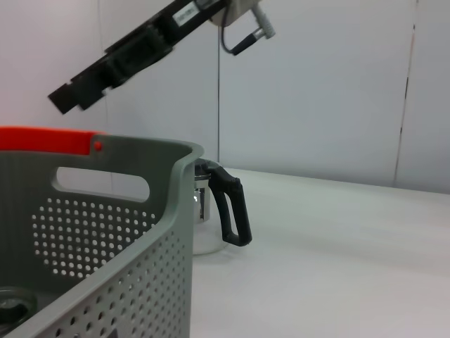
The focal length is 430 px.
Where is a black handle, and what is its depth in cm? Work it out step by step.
Position in the image: (222, 183)
Edge pixels: (219, 166), (242, 245)
Size in pixels = √((242 - 219)² + (245 - 166)²) = 82 px
Real size ≈ 10.8 cm
Depth = focal length × real size / size in pixels = 430 × 10.8 / 82 = 56.6 cm
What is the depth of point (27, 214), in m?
0.450
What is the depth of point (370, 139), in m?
0.877
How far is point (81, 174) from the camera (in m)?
0.607
